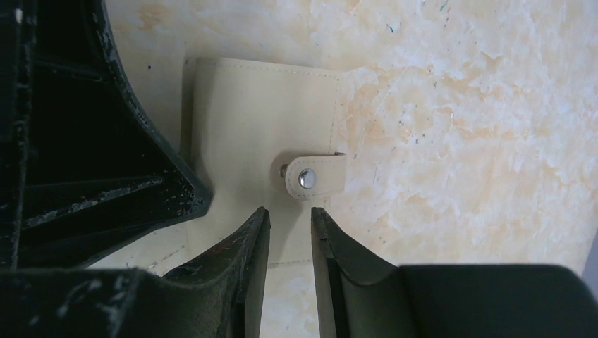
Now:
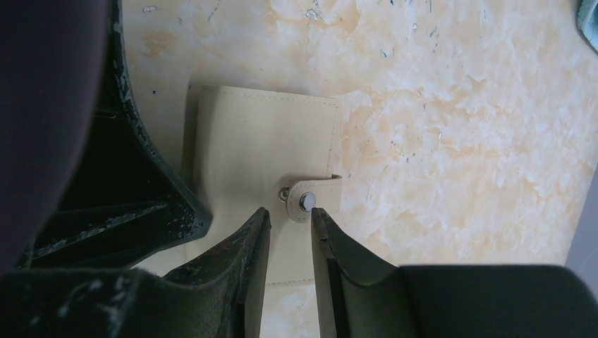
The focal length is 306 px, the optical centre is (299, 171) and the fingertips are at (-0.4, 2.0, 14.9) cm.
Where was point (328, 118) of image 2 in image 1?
[329, 91]
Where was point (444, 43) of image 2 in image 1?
[456, 17]
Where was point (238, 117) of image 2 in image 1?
[234, 90]
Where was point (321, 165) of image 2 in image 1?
[324, 140]
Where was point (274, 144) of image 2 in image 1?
[273, 118]
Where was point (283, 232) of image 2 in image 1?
[283, 209]
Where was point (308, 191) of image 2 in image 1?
[308, 167]
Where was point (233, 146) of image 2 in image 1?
[230, 121]
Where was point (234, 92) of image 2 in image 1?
[230, 64]
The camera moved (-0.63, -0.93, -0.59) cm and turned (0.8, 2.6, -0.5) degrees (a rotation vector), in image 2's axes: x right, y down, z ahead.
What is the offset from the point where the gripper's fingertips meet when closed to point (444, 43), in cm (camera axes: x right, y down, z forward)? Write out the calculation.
In image 1: (456, 17)
Lens distortion: small
Corrected for the turn = (456, 17) rotated by (-0.8, -2.6, 0.5) degrees = (439, 27)
Disparity in y = 27 - 43 = -16 px
Pixels from centre = 27 - 171 = -144 px
Depth = (focal length × move down - pixels from centre × move ahead) / disparity = (306 × (-0.93) - (-144) × (-0.59)) / (-16) = (-284.58 - 84.96) / (-16) = -369.54 / (-16) = 23.1 cm
Right of the camera ≈ 11.1 cm
Down from the camera ≈ -9.8 cm
Offset = (right, down, depth) - fingertips = (11.1, -9.8, 23.1) - (-0.4, 2.0, 14.9) = (11.5, -11.8, 8.2) cm
Is that point where the fingertips would close? no
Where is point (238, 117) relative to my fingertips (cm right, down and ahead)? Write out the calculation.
In image 1: (234, 90)
Lens distortion: small
Corrected for the turn = (234, 90) rotated by (-0.8, -2.6, 0.5) degrees = (220, 93)
Disparity in y = 93 - 117 = -24 px
Pixels from centre = 93 - 171 = -78 px
Depth = (focal length × move down - pixels from centre × move ahead) / disparity = (306 × (-0.93) - (-78) × (-0.59)) / (-24) = (-284.58 - 46.02) / (-24) = -330.6 / (-24) = 13.8 cm
Right of the camera = (x - centre x) × depth / focal length = (238 - 299) × 13.8 / 306 = -2.8 cm
Down from the camera = (y - centre y) × depth / focal length = (117 - 171) × 13.8 / 306 = -2.4 cm
Offset = (right, down, depth) - fingertips = (-2.8, -2.4, 13.8) - (-0.4, 2.0, 14.9) = (-2.4, -4.4, -1.1) cm
Is that point where the fingertips would close? no
